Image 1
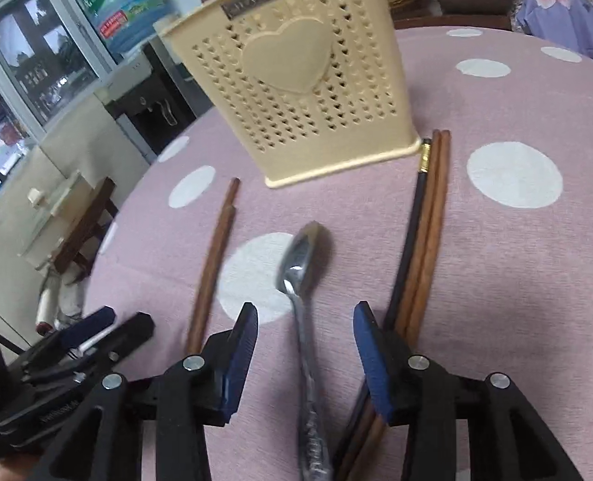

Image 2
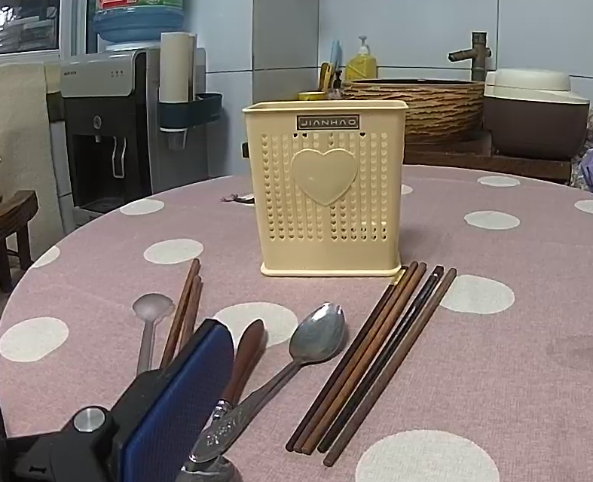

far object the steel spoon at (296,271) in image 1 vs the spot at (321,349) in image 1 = steel spoon at (296,271) in image 1
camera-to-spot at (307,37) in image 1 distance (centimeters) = 14
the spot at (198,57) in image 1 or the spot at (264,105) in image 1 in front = spot at (198,57) in image 1
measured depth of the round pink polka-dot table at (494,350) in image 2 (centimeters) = 30
